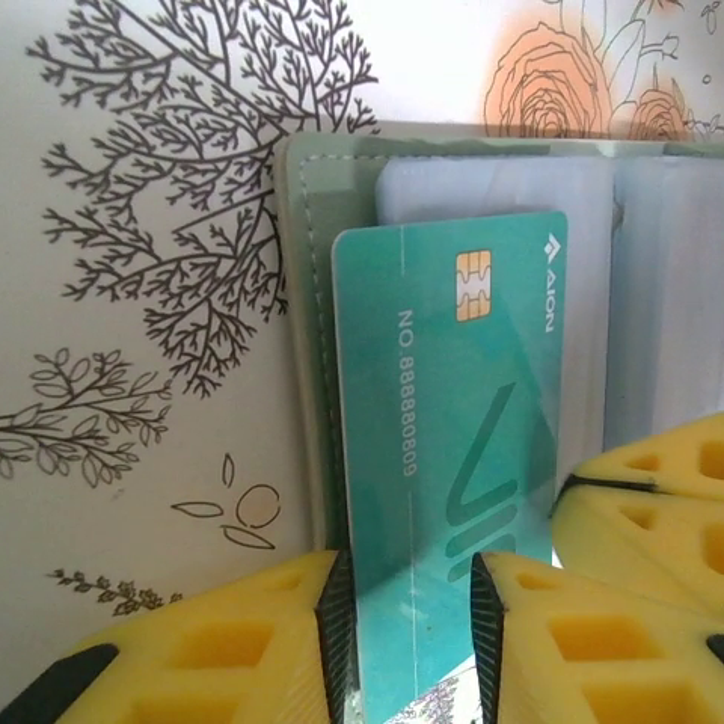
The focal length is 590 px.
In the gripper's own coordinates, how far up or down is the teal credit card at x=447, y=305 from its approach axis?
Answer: 1.5in up
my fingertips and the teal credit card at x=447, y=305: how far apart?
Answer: 1.7in
